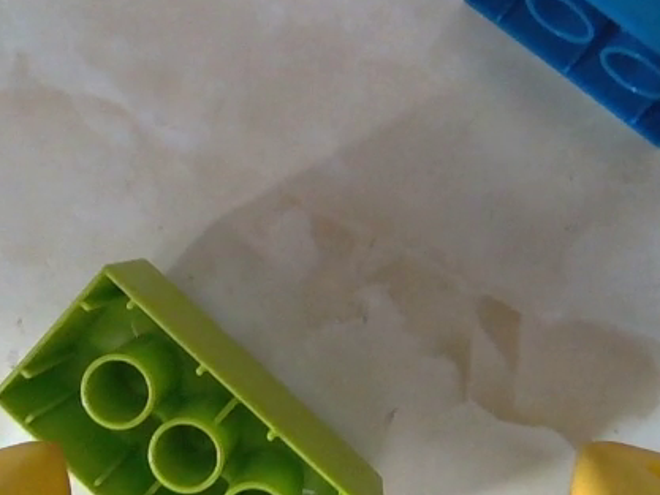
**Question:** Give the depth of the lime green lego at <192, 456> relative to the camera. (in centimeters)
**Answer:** around 11.1 centimeters

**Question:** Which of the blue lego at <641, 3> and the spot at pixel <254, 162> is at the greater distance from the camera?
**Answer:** the spot at pixel <254, 162>

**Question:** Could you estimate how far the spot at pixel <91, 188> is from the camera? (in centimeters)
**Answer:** around 12.6 centimeters

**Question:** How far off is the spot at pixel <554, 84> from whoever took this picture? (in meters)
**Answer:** around 0.120 meters

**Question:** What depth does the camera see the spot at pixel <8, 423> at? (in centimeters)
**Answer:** around 12.9 centimeters

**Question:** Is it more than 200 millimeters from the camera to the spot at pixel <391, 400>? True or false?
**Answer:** false

